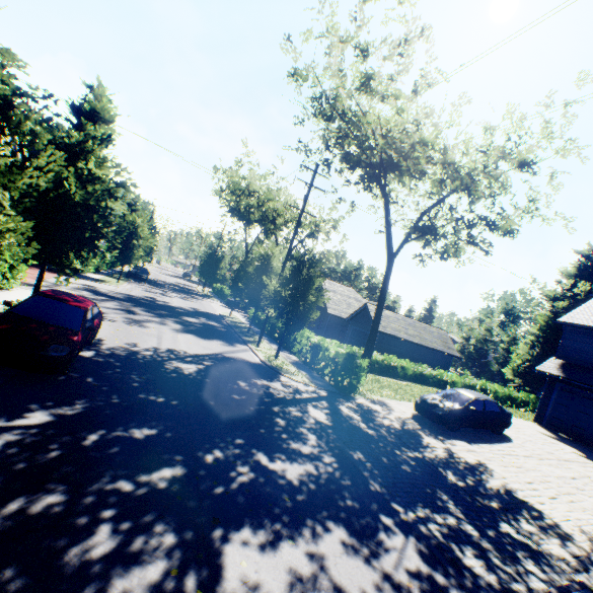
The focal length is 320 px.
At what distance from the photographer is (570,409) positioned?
66.1ft

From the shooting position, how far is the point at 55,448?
5.46 m

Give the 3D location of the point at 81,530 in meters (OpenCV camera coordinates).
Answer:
(-2.81, 3.06, 4.10)

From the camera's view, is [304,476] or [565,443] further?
[565,443]

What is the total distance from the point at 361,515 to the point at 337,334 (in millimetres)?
34417

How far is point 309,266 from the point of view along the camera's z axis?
58.8 feet

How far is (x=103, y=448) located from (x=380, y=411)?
1193 cm

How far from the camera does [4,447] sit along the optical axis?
5100mm

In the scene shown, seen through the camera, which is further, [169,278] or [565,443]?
[169,278]

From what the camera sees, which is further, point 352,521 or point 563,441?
point 563,441

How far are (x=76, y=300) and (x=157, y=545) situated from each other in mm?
7921

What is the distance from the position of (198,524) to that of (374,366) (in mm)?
23371

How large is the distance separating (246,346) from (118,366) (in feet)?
35.0

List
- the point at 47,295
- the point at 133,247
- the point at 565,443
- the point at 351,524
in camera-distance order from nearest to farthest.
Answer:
1. the point at 351,524
2. the point at 47,295
3. the point at 565,443
4. the point at 133,247

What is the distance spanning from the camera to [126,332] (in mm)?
14148

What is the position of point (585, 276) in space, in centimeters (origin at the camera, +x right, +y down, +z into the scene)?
(4097, -277, 4680)

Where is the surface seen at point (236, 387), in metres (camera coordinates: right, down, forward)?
(-2.19, 3.35, 11.69)

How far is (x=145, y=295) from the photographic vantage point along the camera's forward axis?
90.8 feet

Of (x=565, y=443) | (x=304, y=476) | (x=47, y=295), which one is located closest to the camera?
(x=304, y=476)

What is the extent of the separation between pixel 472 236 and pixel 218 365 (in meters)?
18.3

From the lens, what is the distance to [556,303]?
44.3 m

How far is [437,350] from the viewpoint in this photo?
3343cm

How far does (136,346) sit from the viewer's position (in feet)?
41.7
